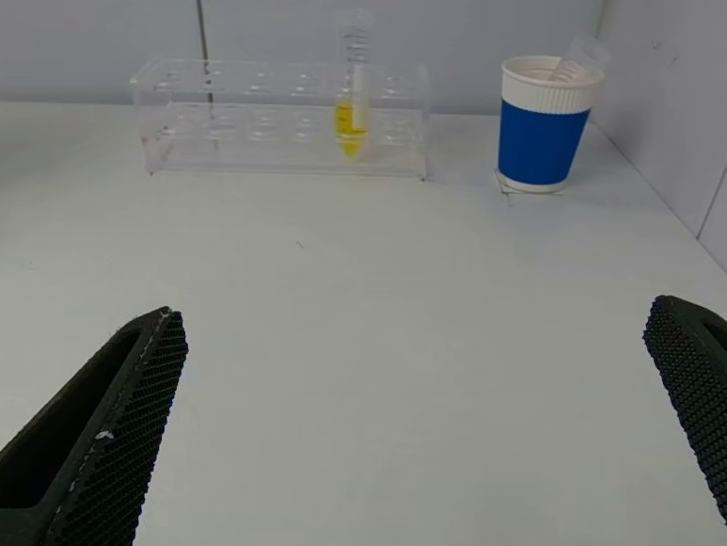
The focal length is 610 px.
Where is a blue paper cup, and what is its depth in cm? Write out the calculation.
Position in the image: (545, 104)
Endpoints: (546, 192), (553, 56)
Apparent size = √((553 − 546)² + (192 − 56)²) = 136 px
Physical size ≈ 11.1 cm
Distance from the camera = focal length × physical size ÷ apparent size = 610 × 11.1 ÷ 136 = 49.8 cm
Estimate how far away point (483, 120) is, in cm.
64.3
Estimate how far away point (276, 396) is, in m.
0.309
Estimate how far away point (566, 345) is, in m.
0.349
